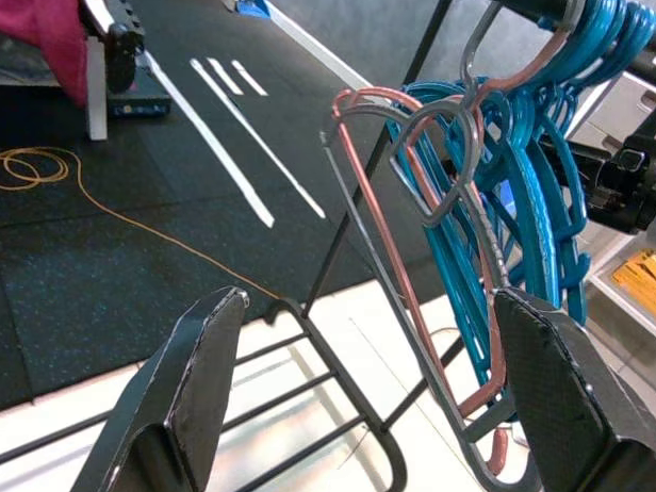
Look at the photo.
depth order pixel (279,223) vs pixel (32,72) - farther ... pixel (279,223)
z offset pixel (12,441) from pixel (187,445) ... 607 millimeters
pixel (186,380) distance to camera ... 73 millimeters
